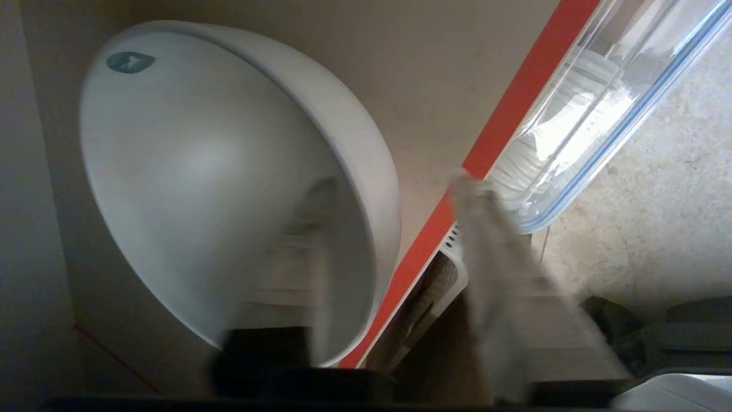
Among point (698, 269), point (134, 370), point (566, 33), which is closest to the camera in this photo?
point (566, 33)

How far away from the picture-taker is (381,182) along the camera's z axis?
101mm

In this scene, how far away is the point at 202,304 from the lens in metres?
0.152

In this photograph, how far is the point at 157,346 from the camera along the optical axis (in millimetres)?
332

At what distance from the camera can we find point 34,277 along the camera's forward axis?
31.6cm

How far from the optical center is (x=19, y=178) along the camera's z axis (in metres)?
0.269

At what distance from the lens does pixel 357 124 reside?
10.1 centimetres

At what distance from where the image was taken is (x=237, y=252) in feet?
0.523

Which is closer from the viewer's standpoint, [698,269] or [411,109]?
[411,109]

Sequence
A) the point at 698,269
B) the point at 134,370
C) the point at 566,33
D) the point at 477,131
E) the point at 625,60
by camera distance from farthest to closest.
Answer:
the point at 698,269
the point at 134,370
the point at 625,60
the point at 477,131
the point at 566,33

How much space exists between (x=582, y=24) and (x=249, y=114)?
11.4 centimetres

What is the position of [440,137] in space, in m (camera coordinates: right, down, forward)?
(0.027, -0.027, 0.137)

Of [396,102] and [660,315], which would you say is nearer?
[396,102]

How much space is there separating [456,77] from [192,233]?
123mm

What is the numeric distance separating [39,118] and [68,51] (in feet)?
0.242

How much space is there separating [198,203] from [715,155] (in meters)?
0.645

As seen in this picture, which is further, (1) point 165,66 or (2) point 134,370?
(2) point 134,370

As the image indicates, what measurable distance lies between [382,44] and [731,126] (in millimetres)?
584

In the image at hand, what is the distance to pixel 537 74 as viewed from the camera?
0.113m

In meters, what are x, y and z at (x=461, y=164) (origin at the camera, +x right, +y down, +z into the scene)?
(0.036, -0.016, 0.138)

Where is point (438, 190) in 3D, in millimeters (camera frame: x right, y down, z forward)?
(29, -7, 147)

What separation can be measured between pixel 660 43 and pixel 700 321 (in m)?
0.549

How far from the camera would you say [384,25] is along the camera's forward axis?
0.421 ft
